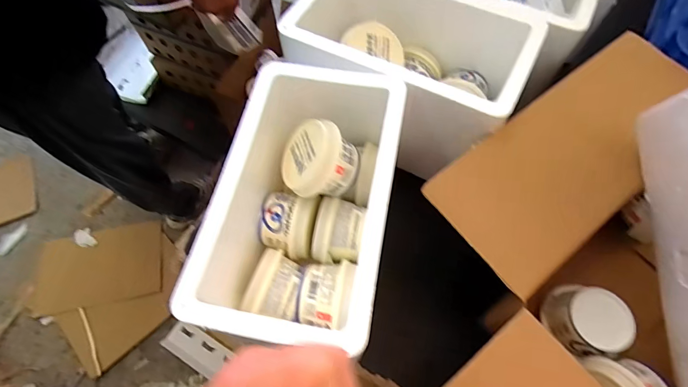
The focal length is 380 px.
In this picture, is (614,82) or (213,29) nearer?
(614,82)

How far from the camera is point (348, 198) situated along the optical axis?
18.03 inches

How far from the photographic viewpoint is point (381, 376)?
17.58 inches

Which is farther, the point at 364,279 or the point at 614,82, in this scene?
the point at 614,82

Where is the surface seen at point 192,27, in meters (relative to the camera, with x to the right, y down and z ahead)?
(-0.422, -0.460, 1.050)

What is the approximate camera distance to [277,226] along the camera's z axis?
438 millimetres

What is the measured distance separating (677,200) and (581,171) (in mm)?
88

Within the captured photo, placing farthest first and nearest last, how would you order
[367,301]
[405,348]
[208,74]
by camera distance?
[208,74] → [405,348] → [367,301]

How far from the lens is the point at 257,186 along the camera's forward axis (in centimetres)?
43.3

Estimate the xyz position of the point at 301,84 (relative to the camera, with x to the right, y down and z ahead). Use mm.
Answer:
(-51, -131, 457)

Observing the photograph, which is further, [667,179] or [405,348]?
[405,348]

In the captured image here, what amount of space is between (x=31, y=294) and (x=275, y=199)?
1.338 meters

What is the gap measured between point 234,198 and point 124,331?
3.783 ft

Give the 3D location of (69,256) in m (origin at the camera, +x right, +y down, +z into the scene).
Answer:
(-0.973, 0.225, 1.338)

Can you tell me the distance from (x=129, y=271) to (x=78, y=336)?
0.825 feet

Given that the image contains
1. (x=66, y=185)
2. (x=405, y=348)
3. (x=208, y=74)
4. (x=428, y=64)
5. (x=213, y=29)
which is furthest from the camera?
(x=66, y=185)

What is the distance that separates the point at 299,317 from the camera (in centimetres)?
40.5

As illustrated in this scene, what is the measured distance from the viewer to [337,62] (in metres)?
0.451

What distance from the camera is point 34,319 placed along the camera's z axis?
1.252 meters

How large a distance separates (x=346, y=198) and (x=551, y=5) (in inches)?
14.80

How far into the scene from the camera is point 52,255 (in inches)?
52.95

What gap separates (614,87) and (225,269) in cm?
43.8

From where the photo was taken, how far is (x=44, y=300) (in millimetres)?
1284
